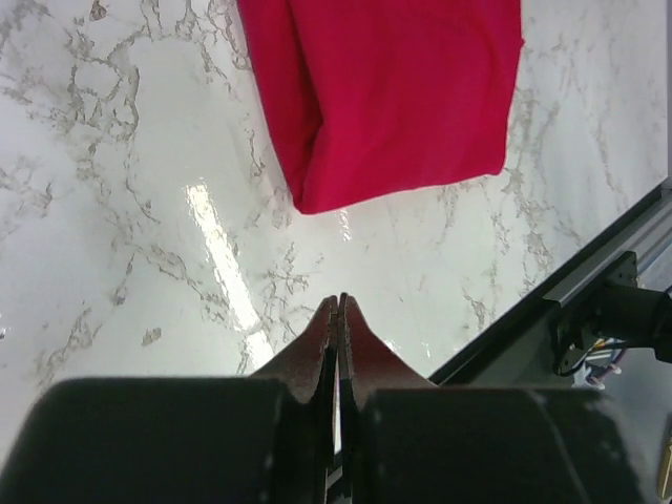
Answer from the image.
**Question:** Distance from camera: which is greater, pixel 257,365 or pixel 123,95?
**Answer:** Pixel 257,365

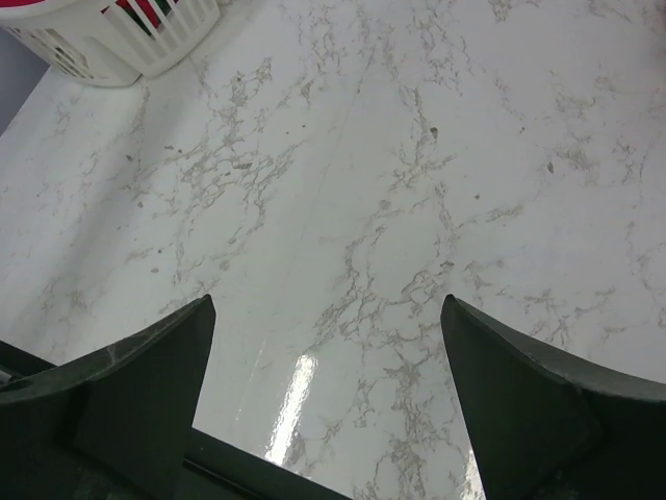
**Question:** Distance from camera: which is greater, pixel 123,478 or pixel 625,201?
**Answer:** Pixel 625,201

